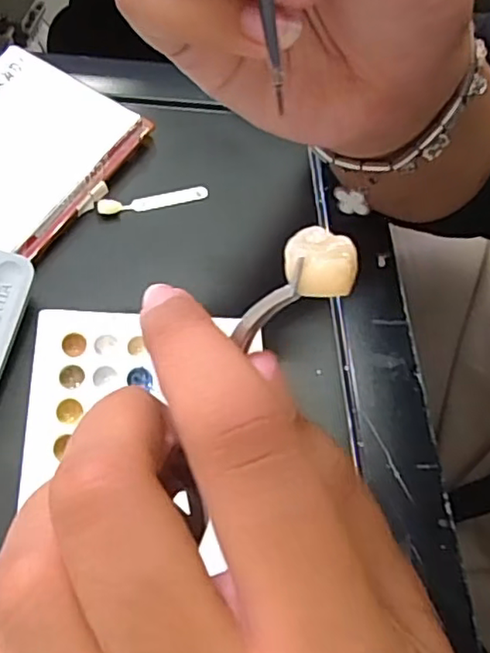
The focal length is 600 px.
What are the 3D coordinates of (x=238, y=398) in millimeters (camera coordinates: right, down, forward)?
(-2, 10, 97)

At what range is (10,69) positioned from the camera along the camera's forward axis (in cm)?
28.0

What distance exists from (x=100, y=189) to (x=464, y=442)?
29.9cm

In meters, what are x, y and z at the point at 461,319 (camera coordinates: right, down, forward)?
(0.141, -0.011, 0.451)

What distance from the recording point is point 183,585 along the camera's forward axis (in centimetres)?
9.3

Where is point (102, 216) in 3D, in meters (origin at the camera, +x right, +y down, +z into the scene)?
(-0.070, -0.055, 0.277)

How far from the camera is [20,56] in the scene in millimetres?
283

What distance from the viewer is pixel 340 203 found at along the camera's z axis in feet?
0.765

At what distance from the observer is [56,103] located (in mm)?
284

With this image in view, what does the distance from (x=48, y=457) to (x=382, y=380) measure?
14.0cm

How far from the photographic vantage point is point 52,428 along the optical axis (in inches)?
8.78

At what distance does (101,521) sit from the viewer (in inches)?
3.57

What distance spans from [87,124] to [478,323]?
0.298 metres

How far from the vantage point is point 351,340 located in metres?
0.277

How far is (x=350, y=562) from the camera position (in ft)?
0.324
